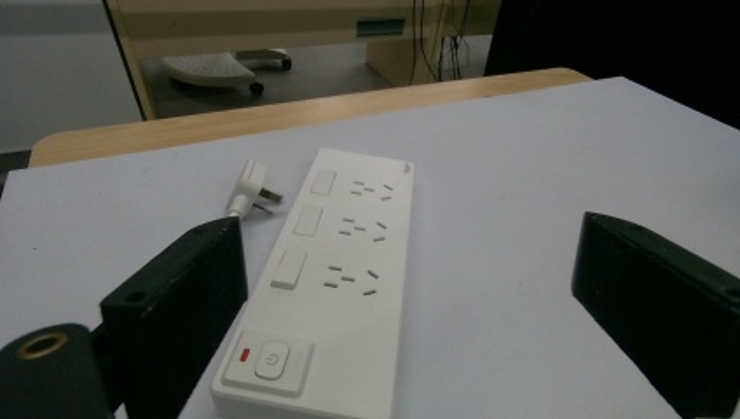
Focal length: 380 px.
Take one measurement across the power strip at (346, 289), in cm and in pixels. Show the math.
Physical size ≈ 8.5 cm
Opposite edges: (258, 281), (402, 295)
Size in the image = √((402 − 258)² + (295 − 281)²) = 145 px
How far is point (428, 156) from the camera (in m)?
0.387
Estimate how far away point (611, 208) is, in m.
0.349
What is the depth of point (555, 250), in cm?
30.1
